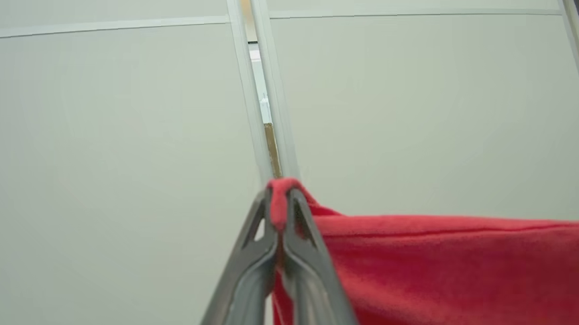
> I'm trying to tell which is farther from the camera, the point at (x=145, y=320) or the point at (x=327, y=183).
The point at (x=327, y=183).
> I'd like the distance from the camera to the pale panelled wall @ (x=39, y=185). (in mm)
602 millimetres.
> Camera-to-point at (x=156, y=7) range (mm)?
746 millimetres.
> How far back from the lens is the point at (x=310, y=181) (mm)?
754 millimetres.
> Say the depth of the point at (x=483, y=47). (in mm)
987 millimetres.
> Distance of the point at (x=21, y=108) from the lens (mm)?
620 millimetres.
